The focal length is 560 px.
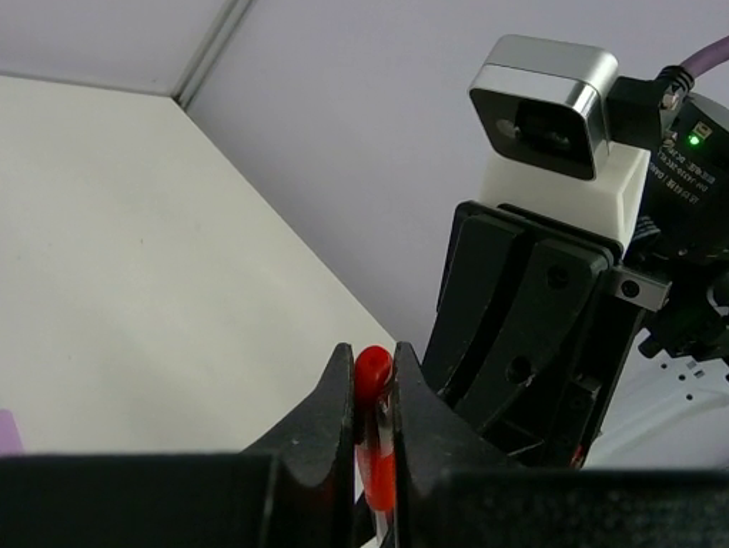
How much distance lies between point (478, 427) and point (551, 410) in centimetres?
3.4

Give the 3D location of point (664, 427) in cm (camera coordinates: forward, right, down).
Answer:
(48.9, 27.0, 13.8)

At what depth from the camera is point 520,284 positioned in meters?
0.183

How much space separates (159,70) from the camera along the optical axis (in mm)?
913

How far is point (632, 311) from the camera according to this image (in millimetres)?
188

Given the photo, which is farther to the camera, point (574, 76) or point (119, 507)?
point (574, 76)

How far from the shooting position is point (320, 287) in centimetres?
81.4

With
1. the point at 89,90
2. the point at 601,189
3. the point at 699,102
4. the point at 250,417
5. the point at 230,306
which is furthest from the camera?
the point at 89,90

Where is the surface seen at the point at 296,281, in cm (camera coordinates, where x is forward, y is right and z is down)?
(78.0, -9.4, 1.1)

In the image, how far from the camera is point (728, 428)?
0.742 meters

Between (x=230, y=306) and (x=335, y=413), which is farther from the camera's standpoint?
(x=230, y=306)

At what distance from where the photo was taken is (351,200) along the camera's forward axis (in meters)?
0.906

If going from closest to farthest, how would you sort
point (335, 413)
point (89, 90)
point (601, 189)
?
point (335, 413) < point (601, 189) < point (89, 90)

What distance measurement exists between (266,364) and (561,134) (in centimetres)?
50.0

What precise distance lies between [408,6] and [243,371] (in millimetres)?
571

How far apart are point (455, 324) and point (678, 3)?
0.692 meters

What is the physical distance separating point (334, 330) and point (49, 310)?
0.358 meters

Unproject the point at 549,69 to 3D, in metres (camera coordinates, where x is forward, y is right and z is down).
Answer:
(0.167, 0.056, -0.062)

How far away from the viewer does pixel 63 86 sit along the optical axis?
29.51 inches

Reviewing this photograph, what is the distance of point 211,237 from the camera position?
2.382 ft

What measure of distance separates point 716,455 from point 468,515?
0.900 meters

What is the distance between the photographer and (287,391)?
61.2 cm

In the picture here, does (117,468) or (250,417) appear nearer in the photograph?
(117,468)
